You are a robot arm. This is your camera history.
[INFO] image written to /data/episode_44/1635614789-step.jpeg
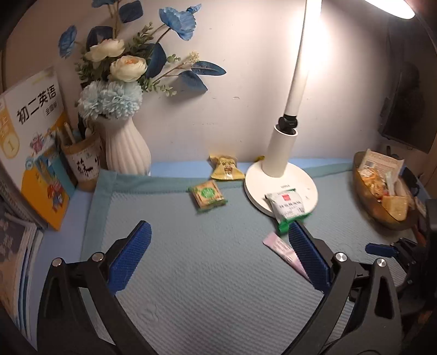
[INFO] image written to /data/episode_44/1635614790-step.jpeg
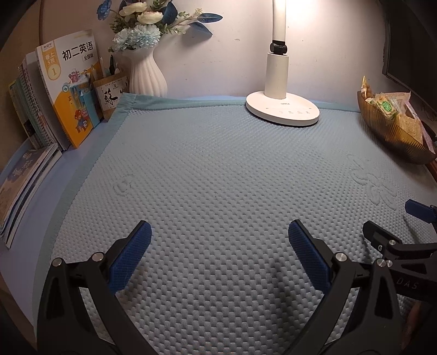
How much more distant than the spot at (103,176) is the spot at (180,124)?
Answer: 0.083 m
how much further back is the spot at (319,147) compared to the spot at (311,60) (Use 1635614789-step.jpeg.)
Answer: 0.156 m
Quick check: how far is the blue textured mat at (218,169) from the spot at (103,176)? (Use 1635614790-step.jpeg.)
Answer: 0.167 m
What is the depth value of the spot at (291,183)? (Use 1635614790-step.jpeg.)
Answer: 0.176 m
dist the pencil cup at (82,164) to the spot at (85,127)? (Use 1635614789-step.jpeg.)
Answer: 0.077 m
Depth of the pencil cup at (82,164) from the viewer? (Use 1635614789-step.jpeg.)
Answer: 0.256 m
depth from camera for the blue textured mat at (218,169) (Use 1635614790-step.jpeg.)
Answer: 0.199 m
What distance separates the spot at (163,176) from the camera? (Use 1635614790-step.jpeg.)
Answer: 0.197 m
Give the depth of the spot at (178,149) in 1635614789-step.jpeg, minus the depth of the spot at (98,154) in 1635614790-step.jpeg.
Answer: 0.130 m
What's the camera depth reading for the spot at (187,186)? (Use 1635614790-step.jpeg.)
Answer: 0.184 m
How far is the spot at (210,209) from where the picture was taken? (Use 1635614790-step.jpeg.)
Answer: 0.161 m
